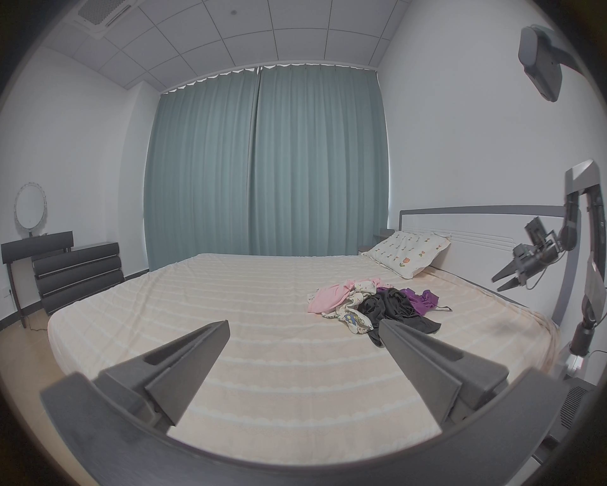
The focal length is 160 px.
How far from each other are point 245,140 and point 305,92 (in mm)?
981

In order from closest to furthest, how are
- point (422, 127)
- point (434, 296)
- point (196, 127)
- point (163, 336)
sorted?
1. point (163, 336)
2. point (434, 296)
3. point (422, 127)
4. point (196, 127)

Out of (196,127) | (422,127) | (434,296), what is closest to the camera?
(434,296)

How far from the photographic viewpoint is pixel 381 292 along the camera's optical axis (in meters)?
0.55

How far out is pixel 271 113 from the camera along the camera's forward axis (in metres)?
1.65

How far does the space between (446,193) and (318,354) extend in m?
1.25

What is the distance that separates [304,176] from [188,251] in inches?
69.02

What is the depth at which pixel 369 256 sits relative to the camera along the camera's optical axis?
1443 millimetres

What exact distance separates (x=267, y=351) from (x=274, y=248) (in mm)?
1527

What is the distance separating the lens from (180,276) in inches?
34.65

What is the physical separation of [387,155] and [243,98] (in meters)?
1.95

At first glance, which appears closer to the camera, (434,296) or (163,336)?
(163,336)

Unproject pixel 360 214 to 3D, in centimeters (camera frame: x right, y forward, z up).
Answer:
(67.4, 184.7, 33.8)

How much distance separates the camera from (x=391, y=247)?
1281 millimetres

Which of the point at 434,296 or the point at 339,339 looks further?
the point at 434,296

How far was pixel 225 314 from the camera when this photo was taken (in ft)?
1.76

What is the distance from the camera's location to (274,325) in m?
0.50

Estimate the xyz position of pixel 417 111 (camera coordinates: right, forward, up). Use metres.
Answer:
(1.019, 1.025, 1.175)

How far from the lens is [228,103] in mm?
1612

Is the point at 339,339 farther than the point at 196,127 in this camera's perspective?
No

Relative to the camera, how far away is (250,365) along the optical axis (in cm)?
32.8

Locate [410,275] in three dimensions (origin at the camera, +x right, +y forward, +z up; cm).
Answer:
(64.4, 86.3, -19.4)

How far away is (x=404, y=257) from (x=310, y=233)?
41.60 inches
